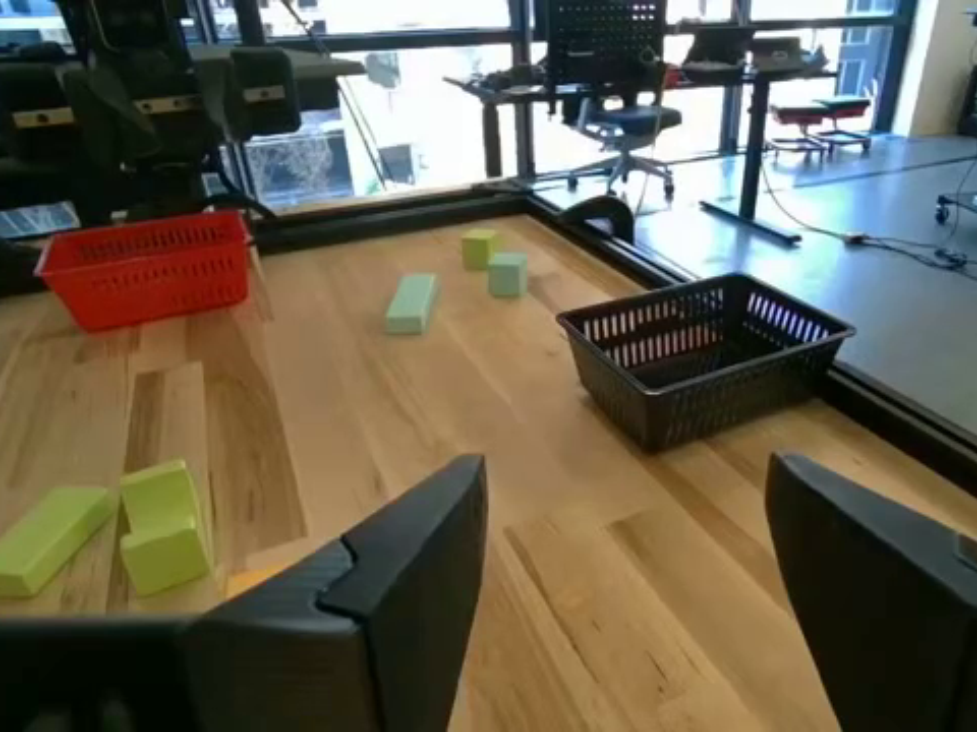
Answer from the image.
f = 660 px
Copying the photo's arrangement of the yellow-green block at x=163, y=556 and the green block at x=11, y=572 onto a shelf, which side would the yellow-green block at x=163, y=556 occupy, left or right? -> Right
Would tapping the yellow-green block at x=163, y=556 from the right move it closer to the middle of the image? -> No
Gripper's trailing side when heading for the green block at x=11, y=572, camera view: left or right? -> Right
